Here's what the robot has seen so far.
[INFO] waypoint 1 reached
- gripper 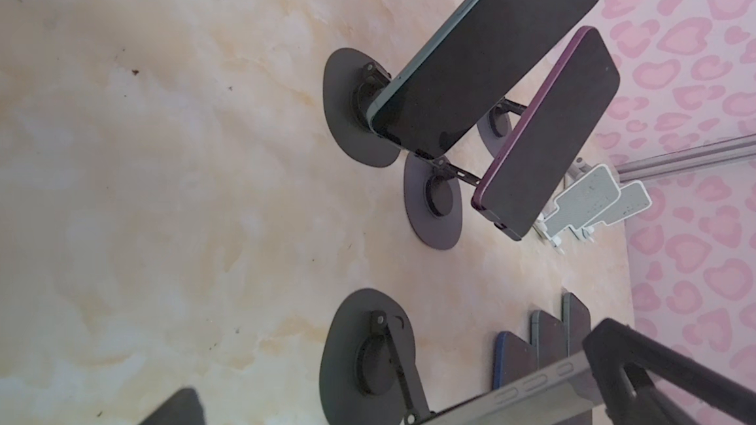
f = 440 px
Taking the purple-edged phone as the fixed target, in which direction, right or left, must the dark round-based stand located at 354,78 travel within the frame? right
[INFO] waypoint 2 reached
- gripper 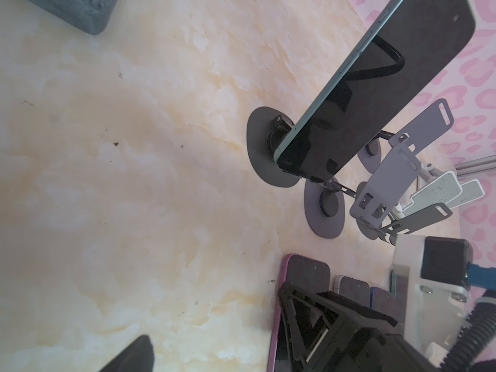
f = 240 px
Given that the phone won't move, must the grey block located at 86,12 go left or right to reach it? right
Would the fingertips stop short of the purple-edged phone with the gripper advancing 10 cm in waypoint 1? yep
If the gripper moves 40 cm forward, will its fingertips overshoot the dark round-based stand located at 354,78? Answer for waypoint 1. yep
